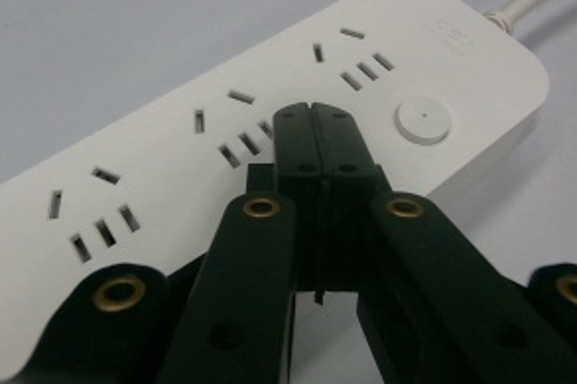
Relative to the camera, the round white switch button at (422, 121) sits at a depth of 11.5cm.
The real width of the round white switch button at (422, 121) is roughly 1.5cm.
